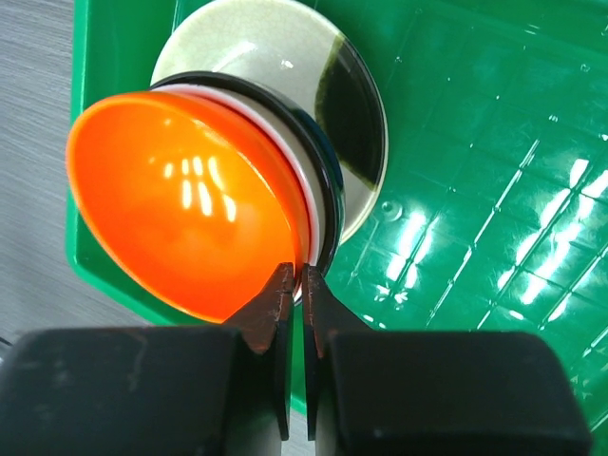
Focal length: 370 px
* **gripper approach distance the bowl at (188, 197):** 4.1 cm
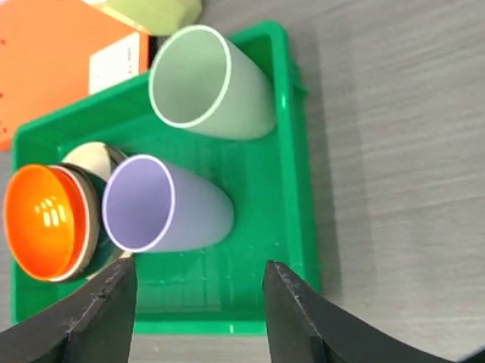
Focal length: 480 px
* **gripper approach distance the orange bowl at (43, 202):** 23.5 cm
